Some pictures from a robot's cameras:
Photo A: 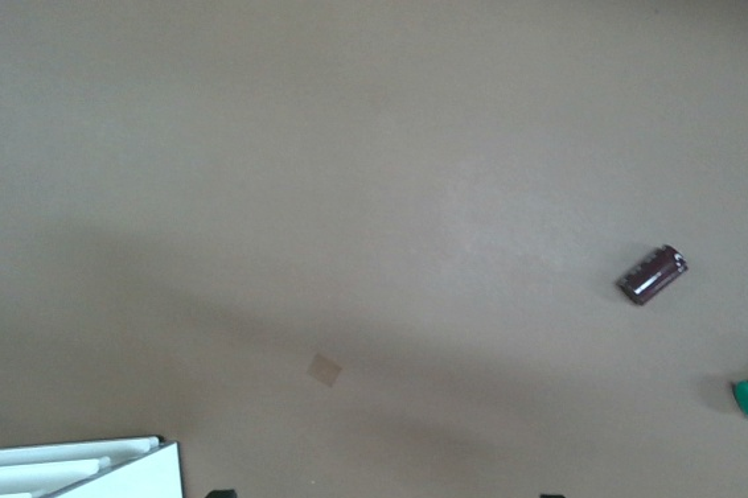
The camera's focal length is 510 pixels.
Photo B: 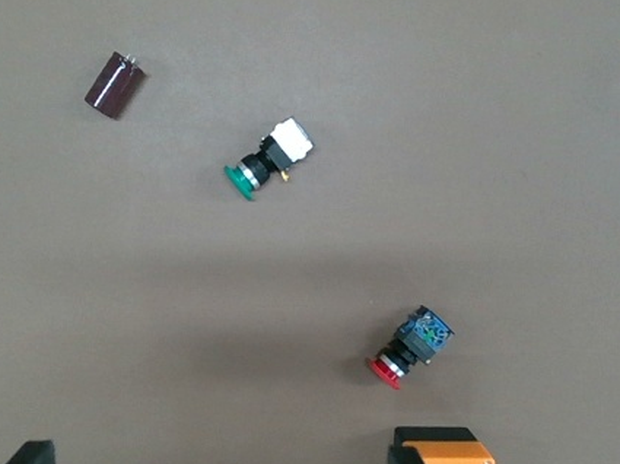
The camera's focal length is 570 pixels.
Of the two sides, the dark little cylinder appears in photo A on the right.
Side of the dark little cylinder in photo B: left.
